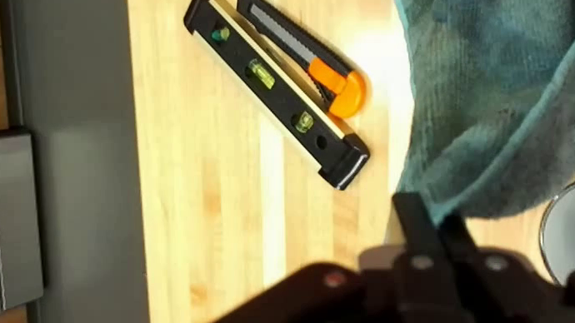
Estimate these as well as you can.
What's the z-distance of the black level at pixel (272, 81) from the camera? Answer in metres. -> About 0.515 metres.
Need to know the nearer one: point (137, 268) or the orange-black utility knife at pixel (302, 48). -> The orange-black utility knife at pixel (302, 48).
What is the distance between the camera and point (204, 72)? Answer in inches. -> About 22.7 inches.
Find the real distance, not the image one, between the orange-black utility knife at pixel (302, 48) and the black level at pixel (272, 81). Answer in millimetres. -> About 40 millimetres.
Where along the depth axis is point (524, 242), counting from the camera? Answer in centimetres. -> About 41.8 centimetres.
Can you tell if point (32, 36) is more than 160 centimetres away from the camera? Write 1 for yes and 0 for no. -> 1
